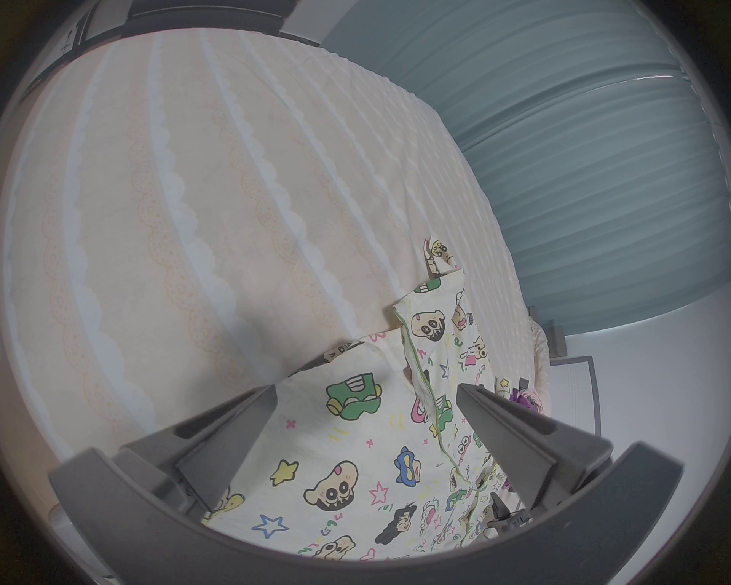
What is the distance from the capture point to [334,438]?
0.122 m

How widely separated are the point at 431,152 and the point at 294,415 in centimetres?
62.1

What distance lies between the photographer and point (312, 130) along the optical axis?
18.8 centimetres

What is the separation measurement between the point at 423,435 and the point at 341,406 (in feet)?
0.393

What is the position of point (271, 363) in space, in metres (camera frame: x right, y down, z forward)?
(-0.060, 0.046, 0.117)

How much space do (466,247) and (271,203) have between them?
0.413m

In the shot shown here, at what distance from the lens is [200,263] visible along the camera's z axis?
0.100 metres

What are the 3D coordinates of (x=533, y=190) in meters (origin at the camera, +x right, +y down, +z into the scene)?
(1.078, -0.653, 0.928)

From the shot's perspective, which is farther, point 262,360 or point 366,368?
point 366,368

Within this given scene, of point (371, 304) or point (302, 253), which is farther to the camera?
point (371, 304)

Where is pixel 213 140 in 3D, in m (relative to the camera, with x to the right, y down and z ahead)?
(-0.125, -0.126, 0.112)

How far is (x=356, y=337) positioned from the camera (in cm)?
16.6

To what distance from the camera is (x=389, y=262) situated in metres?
0.217

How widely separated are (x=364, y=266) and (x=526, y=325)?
116.0cm

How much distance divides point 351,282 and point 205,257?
0.117m

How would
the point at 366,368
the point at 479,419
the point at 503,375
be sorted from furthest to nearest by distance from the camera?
the point at 503,375 → the point at 366,368 → the point at 479,419

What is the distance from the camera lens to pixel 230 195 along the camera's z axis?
11.9 cm

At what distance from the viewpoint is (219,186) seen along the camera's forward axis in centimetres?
11.4

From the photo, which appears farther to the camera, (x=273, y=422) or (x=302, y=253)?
(x=302, y=253)

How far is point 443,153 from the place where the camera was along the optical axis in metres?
0.547

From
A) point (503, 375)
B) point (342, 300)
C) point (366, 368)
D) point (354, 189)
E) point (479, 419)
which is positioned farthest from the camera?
point (503, 375)

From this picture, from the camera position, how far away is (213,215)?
0.358 feet

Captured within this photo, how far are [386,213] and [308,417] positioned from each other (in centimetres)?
22.7
